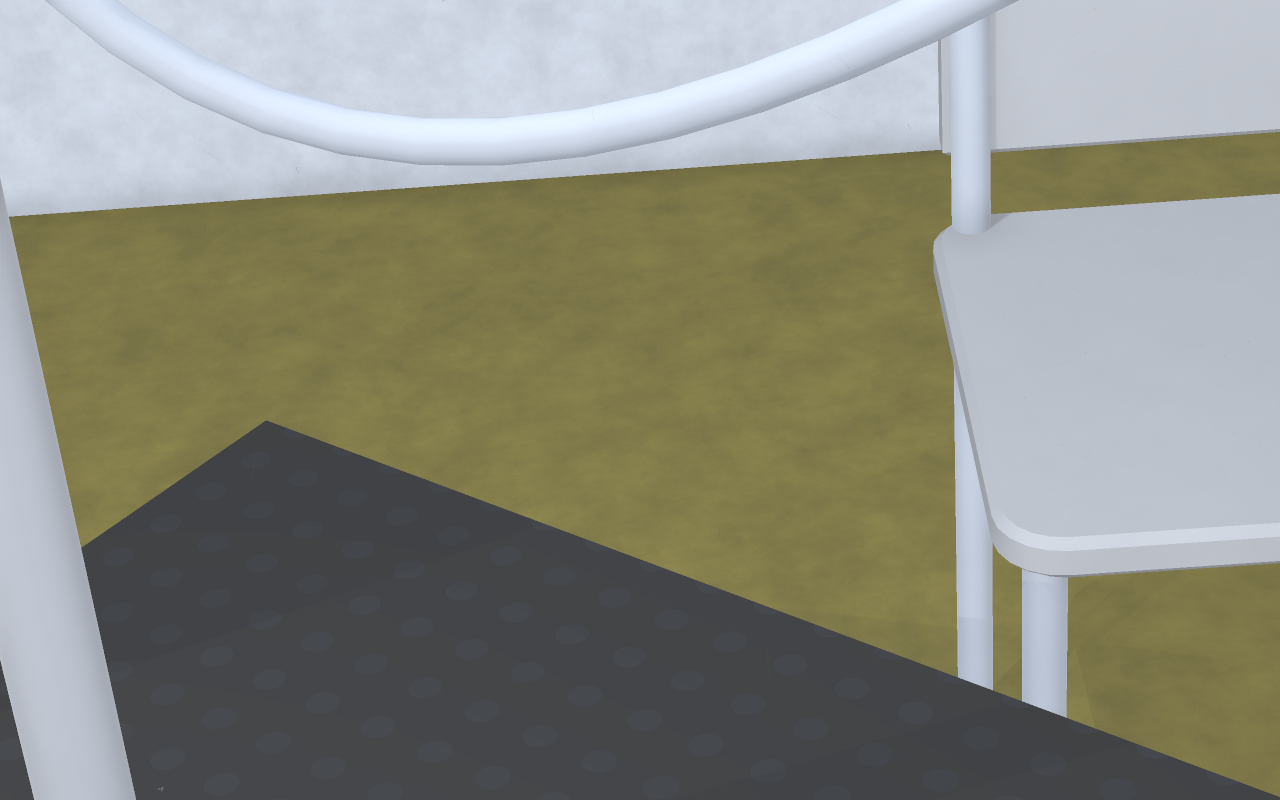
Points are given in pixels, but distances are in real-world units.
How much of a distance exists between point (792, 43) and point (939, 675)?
7.084 feet

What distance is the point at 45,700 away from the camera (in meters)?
0.75

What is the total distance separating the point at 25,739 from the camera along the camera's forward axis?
0.76 metres

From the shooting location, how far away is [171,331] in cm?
288.2

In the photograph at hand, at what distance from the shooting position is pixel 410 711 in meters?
0.93

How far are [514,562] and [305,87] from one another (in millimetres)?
2113

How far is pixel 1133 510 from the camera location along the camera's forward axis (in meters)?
1.69

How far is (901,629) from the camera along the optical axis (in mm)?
2365

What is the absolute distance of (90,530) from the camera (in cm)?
258.0

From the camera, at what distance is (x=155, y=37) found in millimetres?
633

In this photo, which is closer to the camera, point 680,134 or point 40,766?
point 680,134

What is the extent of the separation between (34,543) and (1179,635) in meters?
1.73

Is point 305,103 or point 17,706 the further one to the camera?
point 17,706

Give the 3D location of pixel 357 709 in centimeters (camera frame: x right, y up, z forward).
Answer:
(-9.5, -10.4, 93.2)

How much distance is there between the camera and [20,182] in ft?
10.18

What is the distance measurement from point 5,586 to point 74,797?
72 millimetres

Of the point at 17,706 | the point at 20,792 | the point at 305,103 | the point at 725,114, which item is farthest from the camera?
the point at 20,792

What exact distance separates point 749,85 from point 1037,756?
0.37 metres

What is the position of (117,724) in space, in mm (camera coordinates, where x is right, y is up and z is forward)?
(-145, -90, 772)

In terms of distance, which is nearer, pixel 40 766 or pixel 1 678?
pixel 40 766

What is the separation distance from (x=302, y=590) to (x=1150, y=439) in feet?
2.90

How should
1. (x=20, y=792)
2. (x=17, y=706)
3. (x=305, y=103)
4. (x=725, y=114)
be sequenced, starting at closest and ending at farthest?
(x=725, y=114) < (x=305, y=103) < (x=17, y=706) < (x=20, y=792)

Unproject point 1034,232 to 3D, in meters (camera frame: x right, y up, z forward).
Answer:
(0.282, 0.120, 1.991)
